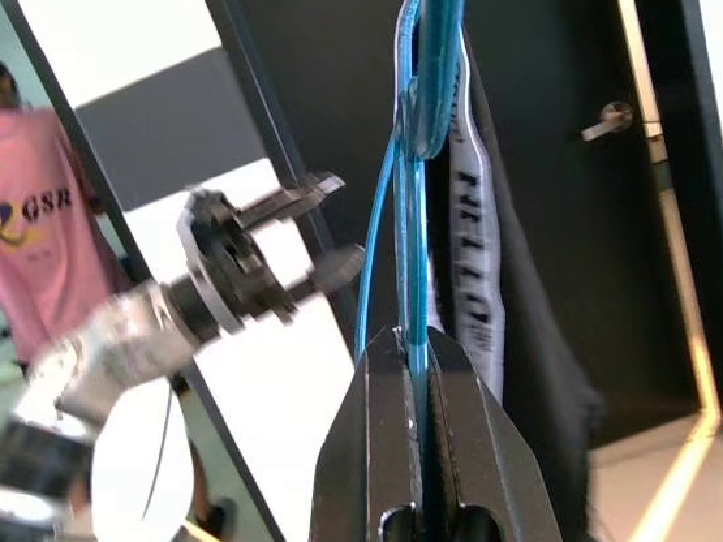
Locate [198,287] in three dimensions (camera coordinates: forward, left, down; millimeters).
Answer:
(319, 98, 10)

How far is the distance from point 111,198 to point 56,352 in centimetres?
74.1

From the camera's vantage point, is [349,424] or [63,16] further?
[63,16]

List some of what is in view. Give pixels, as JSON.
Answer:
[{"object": "pink shirt", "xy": [22, 229]}]

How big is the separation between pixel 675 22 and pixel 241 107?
0.79 metres

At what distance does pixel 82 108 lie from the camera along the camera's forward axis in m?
0.99

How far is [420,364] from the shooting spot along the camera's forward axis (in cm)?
8.5

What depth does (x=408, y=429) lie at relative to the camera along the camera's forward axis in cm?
7.1

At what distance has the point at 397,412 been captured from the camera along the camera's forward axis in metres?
0.07

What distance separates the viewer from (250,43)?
3.267 ft

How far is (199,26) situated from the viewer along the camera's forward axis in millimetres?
949

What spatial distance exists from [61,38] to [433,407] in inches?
44.78

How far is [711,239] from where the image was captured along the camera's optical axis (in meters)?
0.99

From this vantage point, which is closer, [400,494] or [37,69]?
[400,494]

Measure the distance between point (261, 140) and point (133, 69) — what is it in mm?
264

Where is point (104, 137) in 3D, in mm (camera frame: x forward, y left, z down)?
(998, 485, -252)

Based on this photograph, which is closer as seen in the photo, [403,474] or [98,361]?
[403,474]

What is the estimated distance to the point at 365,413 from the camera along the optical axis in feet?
0.25
